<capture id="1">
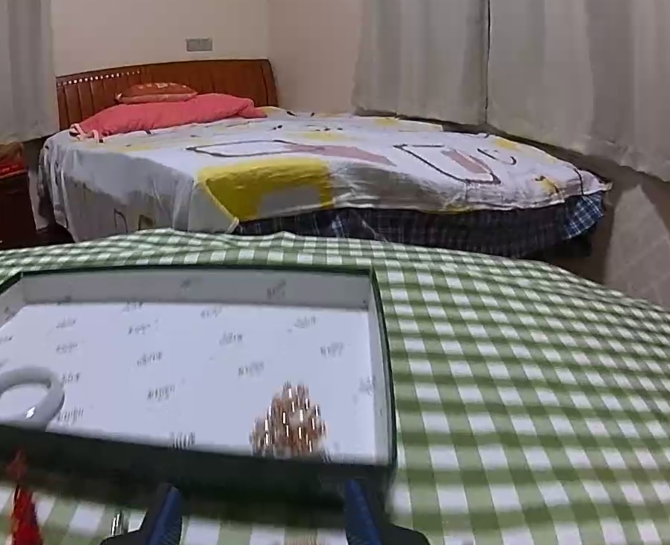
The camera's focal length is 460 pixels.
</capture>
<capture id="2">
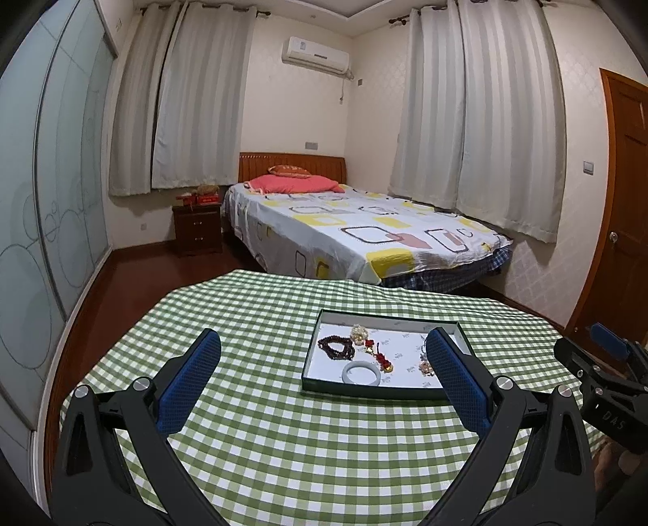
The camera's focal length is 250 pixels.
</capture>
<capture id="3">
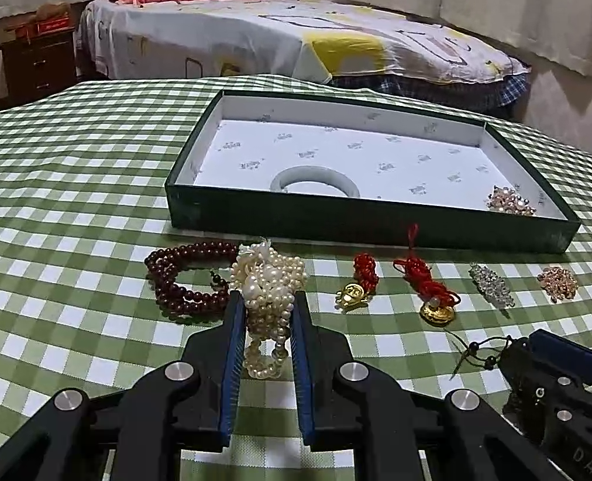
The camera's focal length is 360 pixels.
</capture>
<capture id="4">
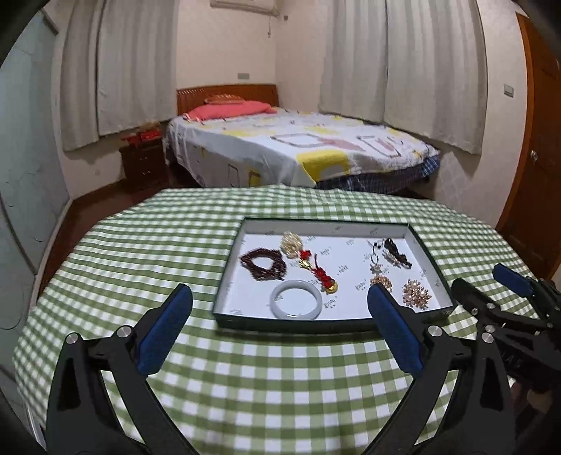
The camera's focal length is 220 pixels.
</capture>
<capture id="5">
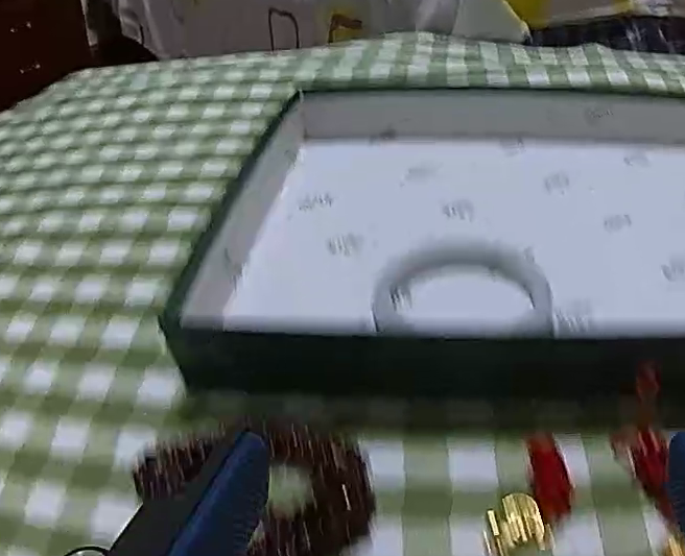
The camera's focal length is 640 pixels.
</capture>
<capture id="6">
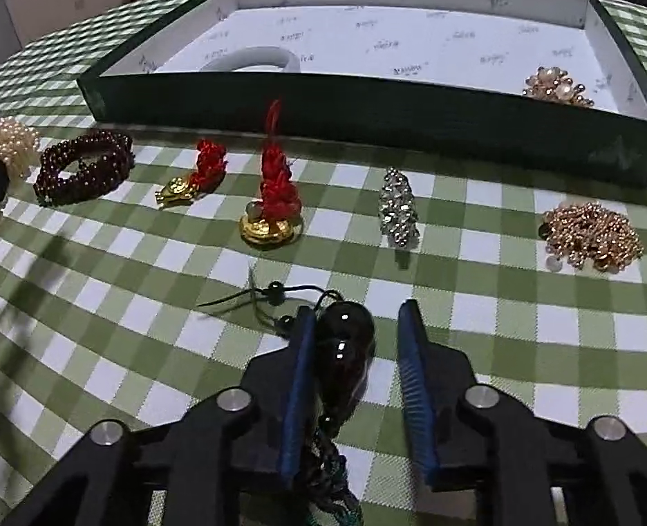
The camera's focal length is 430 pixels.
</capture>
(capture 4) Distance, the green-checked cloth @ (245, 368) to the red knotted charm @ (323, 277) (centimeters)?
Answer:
17
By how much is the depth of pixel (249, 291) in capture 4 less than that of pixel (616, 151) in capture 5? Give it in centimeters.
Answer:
5
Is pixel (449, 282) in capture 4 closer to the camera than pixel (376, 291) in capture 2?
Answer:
yes
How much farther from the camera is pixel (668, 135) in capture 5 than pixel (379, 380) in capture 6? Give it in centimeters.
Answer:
22
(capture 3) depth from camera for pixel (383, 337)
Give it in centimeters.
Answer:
19
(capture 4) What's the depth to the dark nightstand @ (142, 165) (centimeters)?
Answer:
173
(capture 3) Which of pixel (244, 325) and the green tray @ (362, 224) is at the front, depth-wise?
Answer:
pixel (244, 325)
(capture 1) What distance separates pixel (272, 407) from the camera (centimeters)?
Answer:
24
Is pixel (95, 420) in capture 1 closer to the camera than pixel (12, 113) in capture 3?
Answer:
yes
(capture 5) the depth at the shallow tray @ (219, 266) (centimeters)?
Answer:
26
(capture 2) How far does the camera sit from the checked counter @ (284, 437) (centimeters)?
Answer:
29
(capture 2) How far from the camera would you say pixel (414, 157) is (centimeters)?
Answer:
211
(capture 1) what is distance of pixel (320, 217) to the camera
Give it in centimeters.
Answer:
74
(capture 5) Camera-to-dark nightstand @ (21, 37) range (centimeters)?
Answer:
184
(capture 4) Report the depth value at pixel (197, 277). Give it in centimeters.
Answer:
31
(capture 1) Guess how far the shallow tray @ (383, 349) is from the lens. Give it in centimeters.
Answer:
26
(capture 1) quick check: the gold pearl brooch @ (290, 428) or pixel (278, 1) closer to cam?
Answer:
gold pearl brooch @ (290, 428)
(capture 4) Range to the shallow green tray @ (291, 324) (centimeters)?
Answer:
22
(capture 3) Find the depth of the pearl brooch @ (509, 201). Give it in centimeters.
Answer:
28
